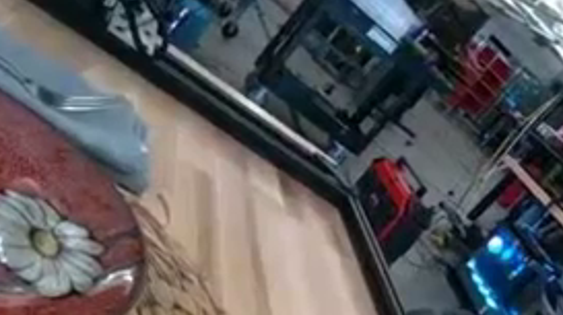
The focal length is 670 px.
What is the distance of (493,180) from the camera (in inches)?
107.20

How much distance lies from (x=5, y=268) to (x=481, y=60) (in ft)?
11.435

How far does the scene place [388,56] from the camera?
2.699 metres

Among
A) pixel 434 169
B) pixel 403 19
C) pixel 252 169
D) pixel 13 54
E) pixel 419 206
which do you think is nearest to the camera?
pixel 13 54

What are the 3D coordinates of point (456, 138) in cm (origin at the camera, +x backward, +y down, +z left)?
(-345.6, -9.8, -92.0)

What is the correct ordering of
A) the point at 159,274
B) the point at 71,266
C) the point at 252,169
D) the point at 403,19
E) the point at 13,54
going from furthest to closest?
the point at 403,19
the point at 252,169
the point at 13,54
the point at 159,274
the point at 71,266

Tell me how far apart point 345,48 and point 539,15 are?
1.261 m

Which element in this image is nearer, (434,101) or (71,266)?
(71,266)

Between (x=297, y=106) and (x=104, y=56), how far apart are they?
220.5cm

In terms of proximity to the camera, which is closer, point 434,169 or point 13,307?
point 13,307

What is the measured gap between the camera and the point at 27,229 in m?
0.348

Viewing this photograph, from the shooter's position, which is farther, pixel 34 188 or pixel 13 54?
pixel 13 54

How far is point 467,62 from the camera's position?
11.673ft

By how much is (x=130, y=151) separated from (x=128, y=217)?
121 millimetres

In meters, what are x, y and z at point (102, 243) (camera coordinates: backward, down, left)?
(-0.369, 0.047, 0.094)

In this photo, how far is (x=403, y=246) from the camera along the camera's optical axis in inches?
87.93

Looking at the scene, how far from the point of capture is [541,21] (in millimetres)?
3451

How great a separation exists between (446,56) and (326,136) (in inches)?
44.05

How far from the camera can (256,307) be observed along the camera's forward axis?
1.542ft

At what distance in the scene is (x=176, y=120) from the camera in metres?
0.656

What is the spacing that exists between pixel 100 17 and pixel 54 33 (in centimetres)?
6.0

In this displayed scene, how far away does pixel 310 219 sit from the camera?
2.239 feet

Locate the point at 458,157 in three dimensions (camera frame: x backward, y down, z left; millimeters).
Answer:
(-3331, -2, -899)
